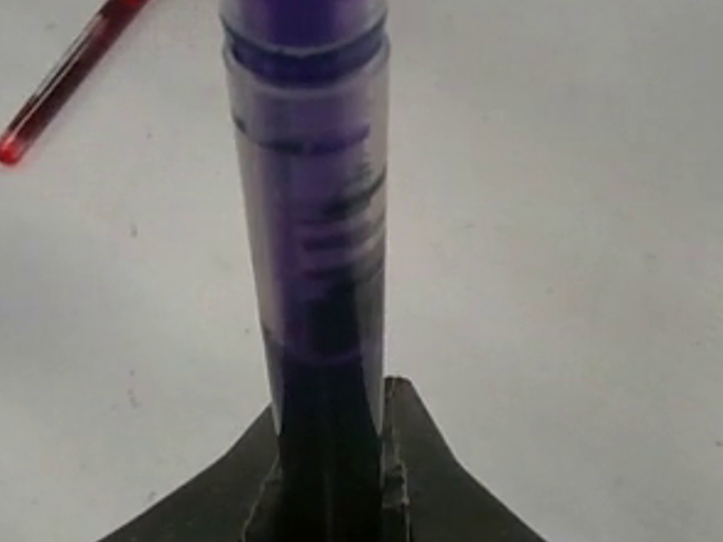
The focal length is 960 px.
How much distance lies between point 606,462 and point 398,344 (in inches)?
2.75

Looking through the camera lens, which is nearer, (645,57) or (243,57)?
(243,57)

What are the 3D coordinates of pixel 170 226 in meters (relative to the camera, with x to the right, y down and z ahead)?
(-0.065, -0.015, 0.329)

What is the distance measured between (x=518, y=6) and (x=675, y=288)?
0.325 feet

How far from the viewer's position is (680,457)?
0.248 meters

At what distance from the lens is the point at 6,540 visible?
1.088 feet

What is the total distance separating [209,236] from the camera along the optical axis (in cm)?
32.1

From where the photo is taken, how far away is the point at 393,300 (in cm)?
29.0

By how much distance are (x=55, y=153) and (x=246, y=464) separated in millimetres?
277

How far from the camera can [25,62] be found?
371mm

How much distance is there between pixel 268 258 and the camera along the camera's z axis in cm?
7.1

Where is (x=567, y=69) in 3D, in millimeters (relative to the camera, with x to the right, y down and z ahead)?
(61, -59, 282)

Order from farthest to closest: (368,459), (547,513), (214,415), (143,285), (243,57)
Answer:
(143,285)
(214,415)
(547,513)
(368,459)
(243,57)

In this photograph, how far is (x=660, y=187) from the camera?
0.264 meters

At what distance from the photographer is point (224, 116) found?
0.328 meters

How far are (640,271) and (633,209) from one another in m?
0.018

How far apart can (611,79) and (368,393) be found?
8.49 inches

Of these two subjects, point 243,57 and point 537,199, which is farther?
point 537,199

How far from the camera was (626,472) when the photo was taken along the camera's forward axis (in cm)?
25.3

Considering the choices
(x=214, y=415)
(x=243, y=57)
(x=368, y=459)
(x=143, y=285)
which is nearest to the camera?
(x=243, y=57)

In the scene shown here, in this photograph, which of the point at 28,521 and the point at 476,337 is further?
the point at 28,521

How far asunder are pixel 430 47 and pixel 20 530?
0.212m

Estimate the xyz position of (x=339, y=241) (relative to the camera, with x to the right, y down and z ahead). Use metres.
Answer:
(-0.002, -0.002, 0.069)
